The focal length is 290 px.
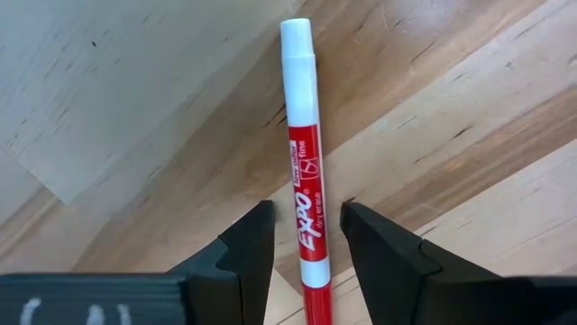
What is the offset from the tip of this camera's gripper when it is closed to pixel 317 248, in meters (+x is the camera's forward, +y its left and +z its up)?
(-0.023, 0.002, -0.006)

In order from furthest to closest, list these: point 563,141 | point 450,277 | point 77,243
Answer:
point 77,243 → point 563,141 → point 450,277

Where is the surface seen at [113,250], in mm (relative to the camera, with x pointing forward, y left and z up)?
(100, 61, -29)

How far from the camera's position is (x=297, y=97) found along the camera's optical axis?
0.237ft

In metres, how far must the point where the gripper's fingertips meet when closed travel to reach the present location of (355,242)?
0.023

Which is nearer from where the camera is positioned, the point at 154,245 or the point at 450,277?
the point at 450,277

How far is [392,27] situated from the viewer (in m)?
0.070

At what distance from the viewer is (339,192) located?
0.285 ft

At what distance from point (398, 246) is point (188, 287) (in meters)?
0.053

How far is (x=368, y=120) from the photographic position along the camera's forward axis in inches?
3.09

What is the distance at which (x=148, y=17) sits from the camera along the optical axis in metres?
0.072

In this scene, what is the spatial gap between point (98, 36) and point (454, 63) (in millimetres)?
90

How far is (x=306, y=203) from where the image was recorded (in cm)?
8.2

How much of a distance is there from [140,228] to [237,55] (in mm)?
64

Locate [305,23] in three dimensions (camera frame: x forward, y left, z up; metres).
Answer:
(0.068, -0.003, 0.033)

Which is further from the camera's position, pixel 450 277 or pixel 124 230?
pixel 124 230

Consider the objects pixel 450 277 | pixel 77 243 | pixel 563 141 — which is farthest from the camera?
pixel 77 243

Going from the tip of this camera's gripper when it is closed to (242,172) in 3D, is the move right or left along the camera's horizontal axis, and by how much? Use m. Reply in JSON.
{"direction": "left", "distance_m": 0.024}

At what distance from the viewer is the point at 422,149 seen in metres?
0.081

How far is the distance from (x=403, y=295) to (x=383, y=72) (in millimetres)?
54

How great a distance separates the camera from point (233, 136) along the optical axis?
8.2 centimetres

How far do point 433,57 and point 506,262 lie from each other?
2.78 inches

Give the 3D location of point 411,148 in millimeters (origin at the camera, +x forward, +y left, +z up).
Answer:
(81, -34, 5)

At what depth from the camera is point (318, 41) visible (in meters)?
0.072

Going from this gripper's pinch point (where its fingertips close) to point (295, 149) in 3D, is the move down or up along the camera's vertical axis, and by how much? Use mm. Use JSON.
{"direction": "up", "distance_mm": 23}

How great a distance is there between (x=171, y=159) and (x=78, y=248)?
0.051 meters
